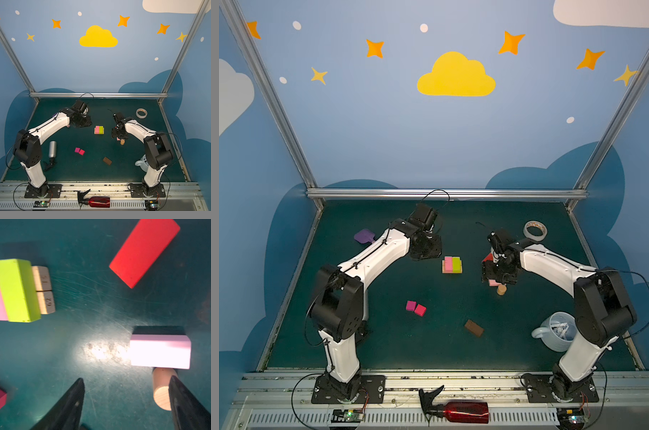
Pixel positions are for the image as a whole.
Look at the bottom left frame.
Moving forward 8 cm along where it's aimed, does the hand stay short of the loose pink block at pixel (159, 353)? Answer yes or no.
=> no
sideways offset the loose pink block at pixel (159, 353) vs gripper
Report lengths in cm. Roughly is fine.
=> right 4 cm
